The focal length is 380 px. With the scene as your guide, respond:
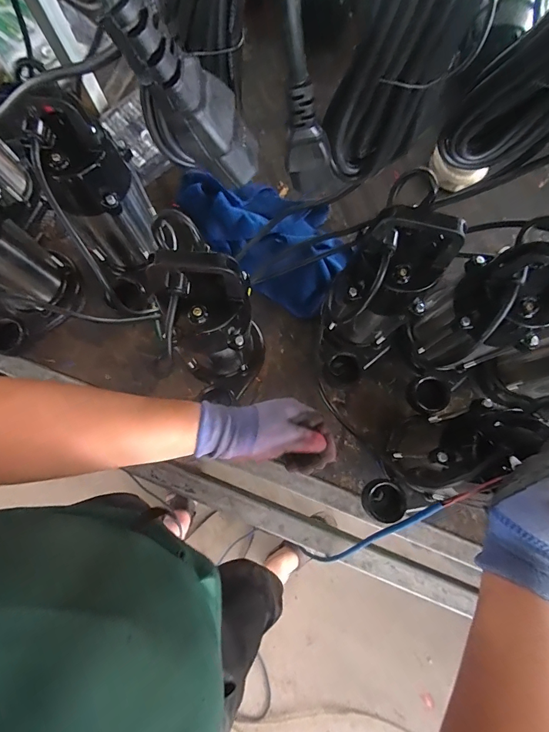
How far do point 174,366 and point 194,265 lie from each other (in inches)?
12.74

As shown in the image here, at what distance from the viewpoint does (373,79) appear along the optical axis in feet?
0.720

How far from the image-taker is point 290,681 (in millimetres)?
1232

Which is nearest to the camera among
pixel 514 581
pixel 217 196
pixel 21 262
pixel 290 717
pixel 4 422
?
pixel 514 581

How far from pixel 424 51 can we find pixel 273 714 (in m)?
1.619

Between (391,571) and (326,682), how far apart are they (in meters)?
0.985

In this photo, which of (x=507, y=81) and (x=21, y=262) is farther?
(x=21, y=262)

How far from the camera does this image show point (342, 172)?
0.288 meters

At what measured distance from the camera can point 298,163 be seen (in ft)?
0.661

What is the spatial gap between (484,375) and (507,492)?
12.38 inches

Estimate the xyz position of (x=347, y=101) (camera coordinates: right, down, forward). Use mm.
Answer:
(46, -167, 238)

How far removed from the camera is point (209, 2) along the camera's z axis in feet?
0.609

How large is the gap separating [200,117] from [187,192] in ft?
1.829

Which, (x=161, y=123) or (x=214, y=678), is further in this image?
(x=214, y=678)

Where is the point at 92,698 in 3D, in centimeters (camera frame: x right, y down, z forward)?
(-10.5, 19.2, 21.9)

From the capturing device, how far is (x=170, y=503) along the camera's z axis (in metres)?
1.275

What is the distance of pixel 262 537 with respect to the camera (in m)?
1.339

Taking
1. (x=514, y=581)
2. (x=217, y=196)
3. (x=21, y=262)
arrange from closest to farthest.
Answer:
(x=514, y=581)
(x=21, y=262)
(x=217, y=196)

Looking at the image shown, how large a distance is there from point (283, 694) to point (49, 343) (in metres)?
1.315

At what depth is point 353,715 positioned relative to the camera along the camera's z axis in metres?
1.228

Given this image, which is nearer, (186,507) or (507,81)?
(507,81)

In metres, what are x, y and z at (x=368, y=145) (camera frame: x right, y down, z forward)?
(0.064, -0.151, 0.260)

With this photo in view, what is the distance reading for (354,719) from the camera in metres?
1.226
